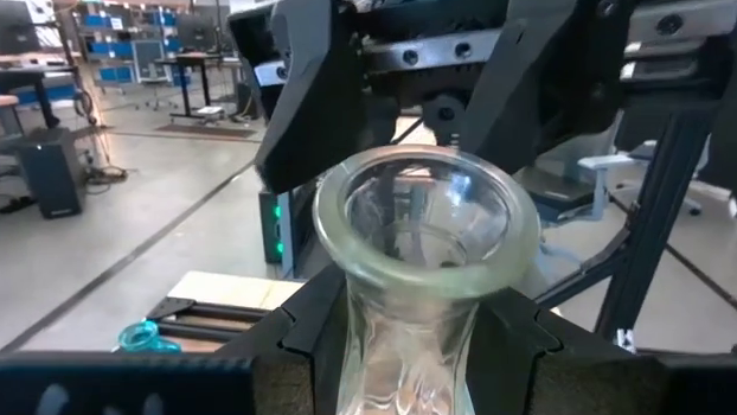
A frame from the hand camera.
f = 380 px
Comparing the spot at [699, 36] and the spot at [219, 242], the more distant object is the spot at [219, 242].
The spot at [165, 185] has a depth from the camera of 11.9 ft.
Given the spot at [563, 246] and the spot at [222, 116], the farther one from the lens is the spot at [222, 116].
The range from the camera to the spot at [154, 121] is 18.7 ft.
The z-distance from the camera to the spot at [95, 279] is 7.4 ft.
